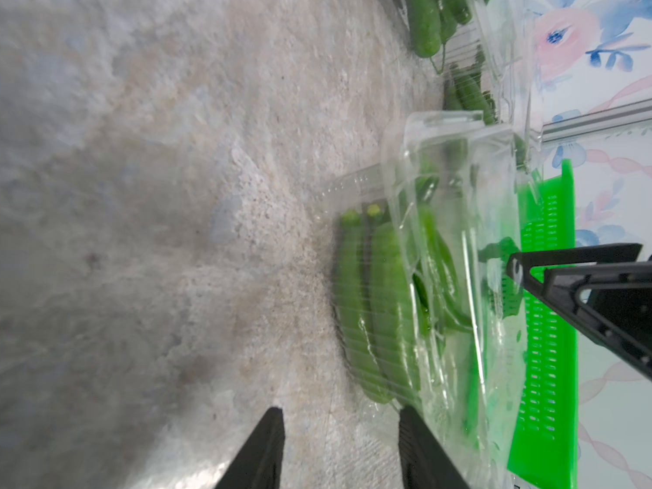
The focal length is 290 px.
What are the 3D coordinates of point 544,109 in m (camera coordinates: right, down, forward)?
(0.477, -0.274, 0.613)

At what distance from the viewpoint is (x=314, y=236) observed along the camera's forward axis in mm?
146

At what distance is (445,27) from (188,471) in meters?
0.285

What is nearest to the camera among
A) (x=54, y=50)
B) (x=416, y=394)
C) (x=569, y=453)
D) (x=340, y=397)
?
(x=54, y=50)

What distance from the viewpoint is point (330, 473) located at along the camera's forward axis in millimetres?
149

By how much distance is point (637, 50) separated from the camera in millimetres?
459

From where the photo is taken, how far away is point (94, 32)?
85 mm

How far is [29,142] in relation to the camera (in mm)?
75

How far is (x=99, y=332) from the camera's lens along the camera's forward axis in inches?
3.27

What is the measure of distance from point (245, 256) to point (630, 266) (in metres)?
0.173

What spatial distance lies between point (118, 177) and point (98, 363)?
0.049 metres

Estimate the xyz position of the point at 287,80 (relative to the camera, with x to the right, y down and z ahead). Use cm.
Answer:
(-1.7, -7.0, 13.6)

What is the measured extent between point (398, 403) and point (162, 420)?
0.320 feet

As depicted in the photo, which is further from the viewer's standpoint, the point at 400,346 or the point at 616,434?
the point at 616,434

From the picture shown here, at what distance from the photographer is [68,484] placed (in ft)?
0.252

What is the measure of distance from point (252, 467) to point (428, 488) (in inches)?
1.58

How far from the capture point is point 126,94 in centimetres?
9.0

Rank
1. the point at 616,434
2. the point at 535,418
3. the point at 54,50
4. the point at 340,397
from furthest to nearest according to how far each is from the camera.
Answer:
1. the point at 616,434
2. the point at 535,418
3. the point at 340,397
4. the point at 54,50

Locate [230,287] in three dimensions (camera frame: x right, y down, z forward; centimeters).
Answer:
(-3.5, 1.5, 11.2)

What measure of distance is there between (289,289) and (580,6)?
0.584 metres

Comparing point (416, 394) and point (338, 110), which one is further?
point (338, 110)

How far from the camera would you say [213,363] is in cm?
10.6

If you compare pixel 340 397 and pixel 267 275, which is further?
pixel 340 397
